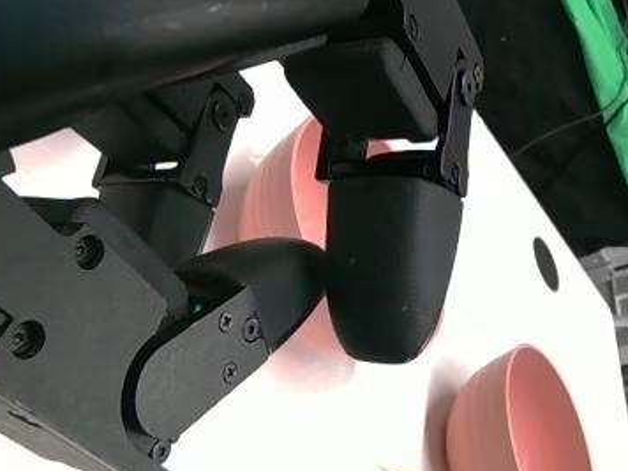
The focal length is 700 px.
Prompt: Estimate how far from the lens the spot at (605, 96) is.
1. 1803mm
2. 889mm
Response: 2. 889mm

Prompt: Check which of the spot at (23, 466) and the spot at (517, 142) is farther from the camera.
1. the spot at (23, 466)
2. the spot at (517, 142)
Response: 2. the spot at (517, 142)

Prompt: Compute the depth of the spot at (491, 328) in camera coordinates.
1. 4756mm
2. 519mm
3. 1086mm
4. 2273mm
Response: 2. 519mm

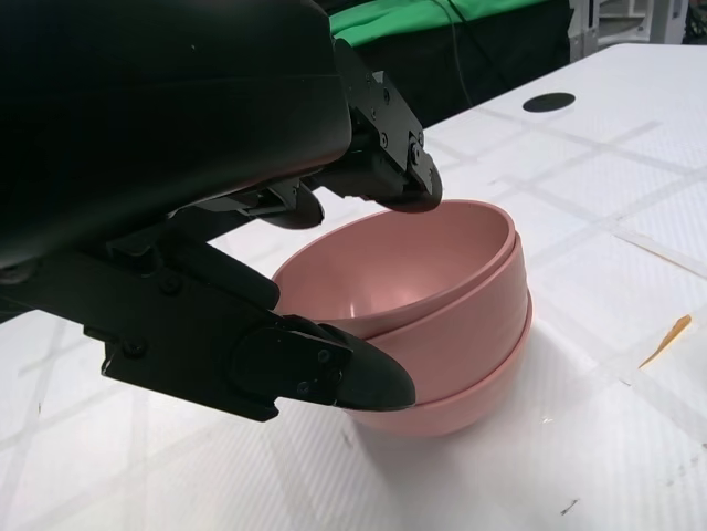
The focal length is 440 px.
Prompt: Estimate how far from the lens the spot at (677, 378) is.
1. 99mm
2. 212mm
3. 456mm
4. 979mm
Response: 2. 212mm

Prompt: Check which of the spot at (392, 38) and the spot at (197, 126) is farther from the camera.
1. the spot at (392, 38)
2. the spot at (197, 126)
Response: 1. the spot at (392, 38)

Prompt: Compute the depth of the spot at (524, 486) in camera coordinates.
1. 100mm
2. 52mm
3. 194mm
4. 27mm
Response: 3. 194mm

